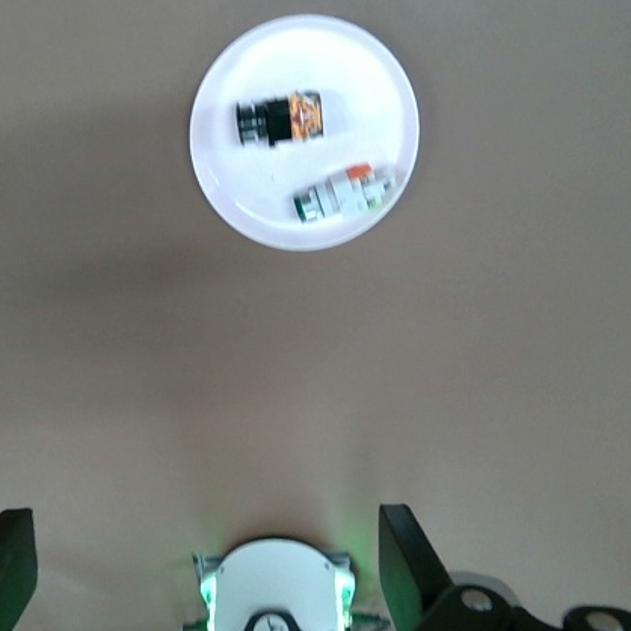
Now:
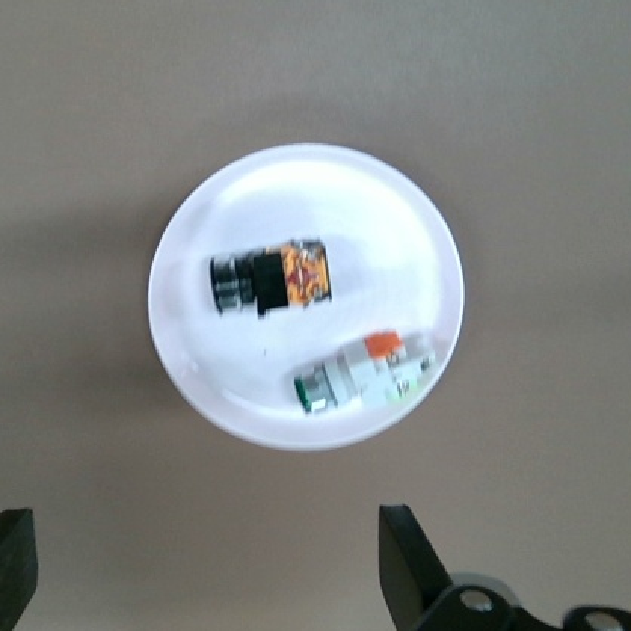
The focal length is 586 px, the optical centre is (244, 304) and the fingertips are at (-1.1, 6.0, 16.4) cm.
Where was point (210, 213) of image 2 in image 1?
[237, 68]
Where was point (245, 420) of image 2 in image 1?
[258, 228]
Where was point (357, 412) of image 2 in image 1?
[338, 223]
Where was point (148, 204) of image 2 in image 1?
[191, 60]
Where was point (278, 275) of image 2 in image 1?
[285, 116]
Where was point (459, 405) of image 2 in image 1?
[412, 221]
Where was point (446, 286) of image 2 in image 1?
[406, 130]
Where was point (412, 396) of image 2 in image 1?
[378, 210]
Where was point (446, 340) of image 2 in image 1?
[404, 170]
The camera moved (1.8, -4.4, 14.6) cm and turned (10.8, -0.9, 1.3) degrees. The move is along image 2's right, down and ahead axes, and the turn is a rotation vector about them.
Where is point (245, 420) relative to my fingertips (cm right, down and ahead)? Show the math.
Match in image 1: (258, 228)
Lens distortion: small
With the camera's turn undone = (258, 228) rotated by (-10.8, 0.9, -1.3) degrees = (267, 339)
Disparity in y = 339 - 420 = -81 px
Pixels from centre = 339 - 304 = 35 px
Depth = (focal length · move down - pixels from centre · move ahead) / disparity = (586 · (-4.4) - 35 · 14.6) / (-81) = (-2578.4 - 511) / (-81) = -3089.4 / (-81) = 38.1 cm
Right of the camera = (x - centre x) · depth / focal length = (245 - 244) · 38.1 / 586 = 0.1 cm
Down from the camera = (y - centre y) · depth / focal length = (420 - 304) · 38.1 / 586 = 7.5 cm
Offset = (right, down, depth) - fingertips = (0.1, 7.5, 38.1) - (-1.1, 6.0, 16.4) = (1.2, 1.5, 21.7) cm
If I closed now, would that point be between the fingertips? no
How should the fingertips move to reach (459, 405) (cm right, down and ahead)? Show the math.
Match in image 1: (412, 221)
Lens distortion: small
With the camera's turn undone = (412, 221) rotated by (-10.8, 0.9, -1.3) degrees = (420, 328)
Disparity in y = 328 - 405 = -77 px
Pixels from centre = 328 - 304 = 24 px
Depth = (focal length · move down - pixels from centre · move ahead) / disparity = (586 · (-4.4) - 24 · 14.6) / (-77) = (-2578.4 - 350.4) / (-77) = -2928.8 / (-77) = 38.0 cm
Right of the camera = (x - centre x) · depth / focal length = (459 - 244) · 38.0 / 586 = 13.9 cm
Down from the camera = (y - centre y) · depth / focal length = (405 - 304) · 38.0 / 586 = 6.5 cm
Offset = (right, down, depth) - fingertips = (13.9, 6.5, 38.0) - (-1.1, 6.0, 16.4) = (15.0, 0.5, 21.6) cm
If I closed now, would that point be between the fingertips? no
